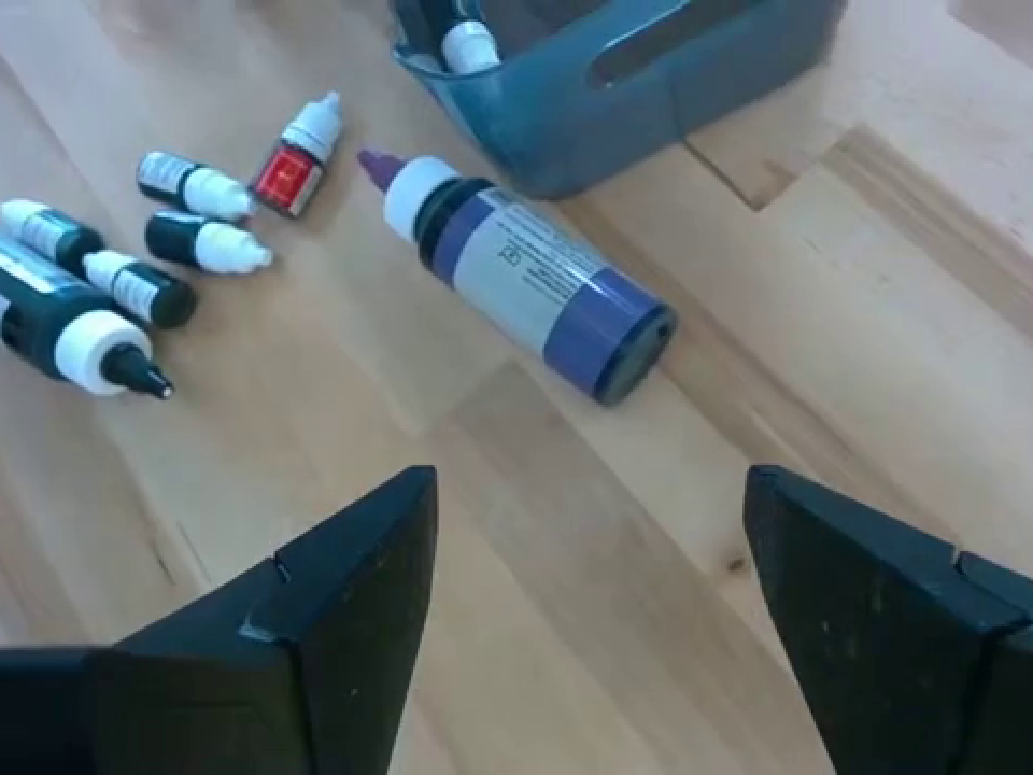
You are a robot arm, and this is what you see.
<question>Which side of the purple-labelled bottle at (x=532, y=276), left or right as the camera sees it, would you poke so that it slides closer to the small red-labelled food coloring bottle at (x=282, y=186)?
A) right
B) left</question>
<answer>A</answer>
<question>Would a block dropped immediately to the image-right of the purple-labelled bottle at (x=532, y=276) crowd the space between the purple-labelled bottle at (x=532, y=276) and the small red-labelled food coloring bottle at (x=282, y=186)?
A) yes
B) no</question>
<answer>B</answer>
